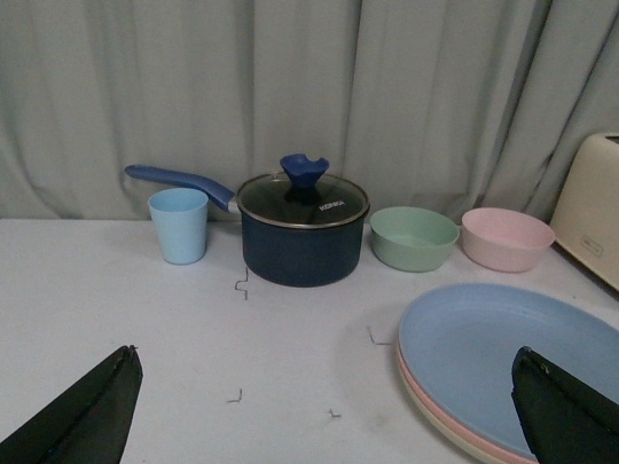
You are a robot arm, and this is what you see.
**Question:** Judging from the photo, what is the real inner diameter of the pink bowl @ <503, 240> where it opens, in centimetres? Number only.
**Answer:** 11.2

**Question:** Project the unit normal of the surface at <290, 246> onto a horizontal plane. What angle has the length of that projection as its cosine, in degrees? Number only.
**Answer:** 8

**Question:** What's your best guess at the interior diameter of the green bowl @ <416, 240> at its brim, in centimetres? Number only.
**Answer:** 11.1

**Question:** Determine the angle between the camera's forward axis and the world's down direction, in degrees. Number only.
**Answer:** 63

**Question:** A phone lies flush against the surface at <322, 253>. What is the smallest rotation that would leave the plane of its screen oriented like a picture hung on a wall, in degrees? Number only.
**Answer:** 9

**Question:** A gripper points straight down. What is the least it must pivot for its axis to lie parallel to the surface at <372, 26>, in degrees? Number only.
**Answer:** 5

